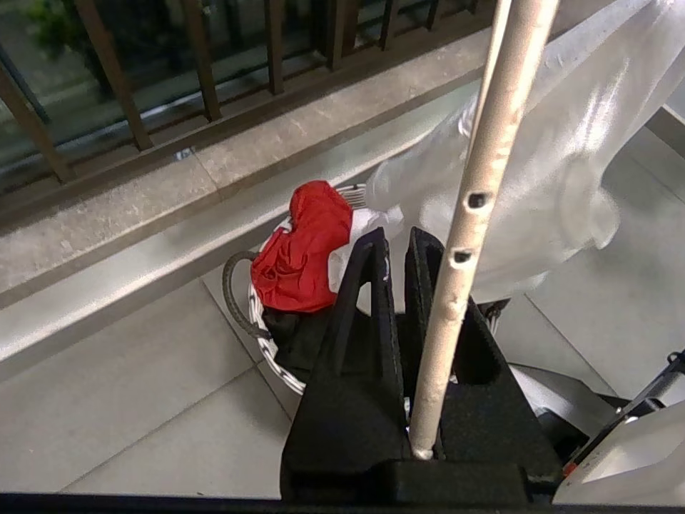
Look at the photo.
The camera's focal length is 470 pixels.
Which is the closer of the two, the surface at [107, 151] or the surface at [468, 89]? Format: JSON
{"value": "surface at [107, 151]"}

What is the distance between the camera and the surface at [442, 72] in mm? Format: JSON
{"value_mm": 1006}

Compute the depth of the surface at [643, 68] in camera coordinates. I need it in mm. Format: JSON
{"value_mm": 248}

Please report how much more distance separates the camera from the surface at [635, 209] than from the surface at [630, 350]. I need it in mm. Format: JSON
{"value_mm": 169}

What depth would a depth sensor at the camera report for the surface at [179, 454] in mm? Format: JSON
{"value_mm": 872}

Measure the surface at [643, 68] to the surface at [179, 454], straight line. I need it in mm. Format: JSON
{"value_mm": 912}

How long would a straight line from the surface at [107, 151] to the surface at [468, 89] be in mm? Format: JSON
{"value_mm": 825}

